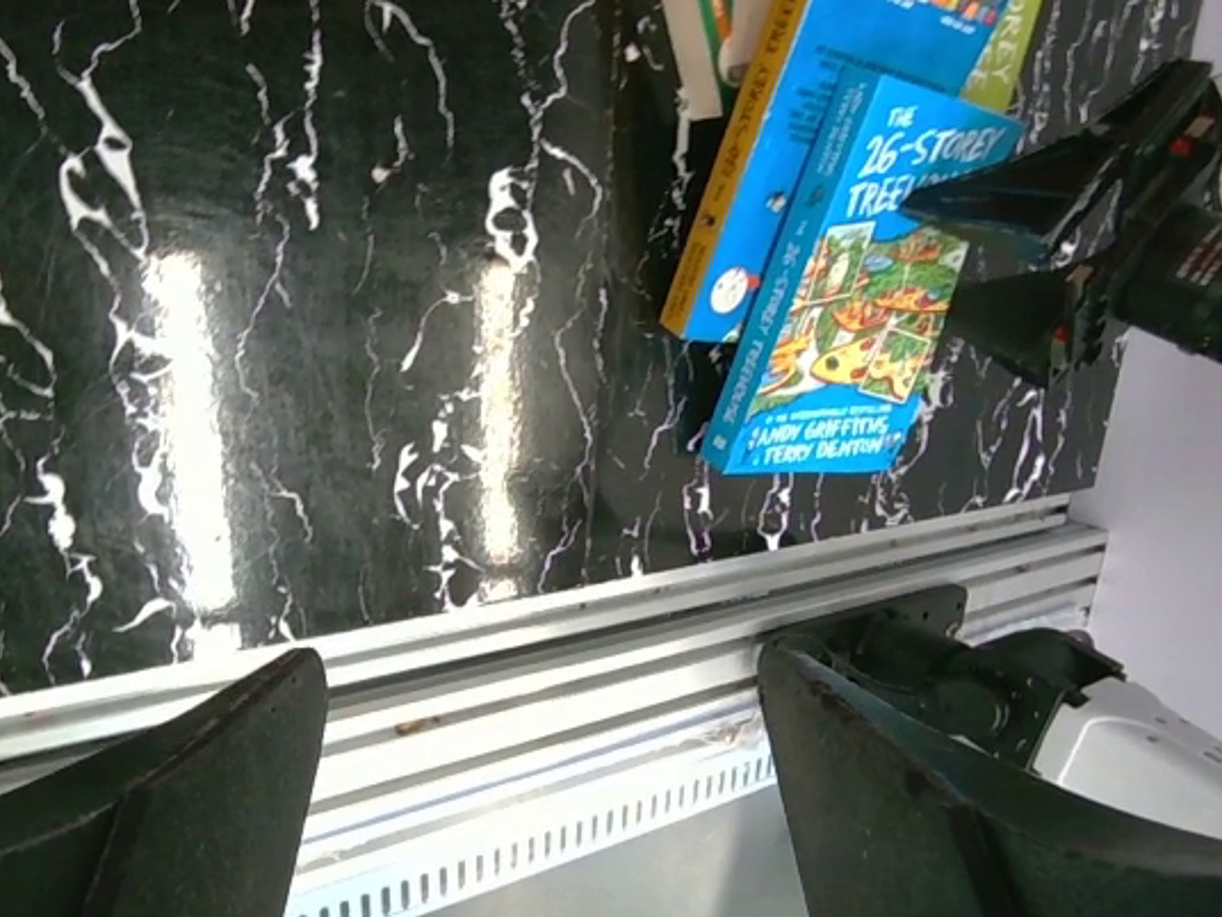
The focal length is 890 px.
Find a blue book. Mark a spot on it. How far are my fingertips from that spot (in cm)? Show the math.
Where the fingertips would meet: at (550, 671), depth ≈ 14.9 cm
Blue book: at (835, 354), depth ≈ 46.5 cm
Ahead = object depth − fingertip depth = 46.5 − 14.9 = 31.6 cm
Right of the fingertips ≈ 14.5 cm
Down from the fingertips ≈ -12.5 cm
Distance = √(ahead² + right² + down²) = √(31.6² + 14.5² + (-12.5)²) = 36.9 cm
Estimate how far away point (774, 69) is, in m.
0.375
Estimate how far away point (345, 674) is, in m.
0.414
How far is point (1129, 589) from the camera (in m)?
0.771
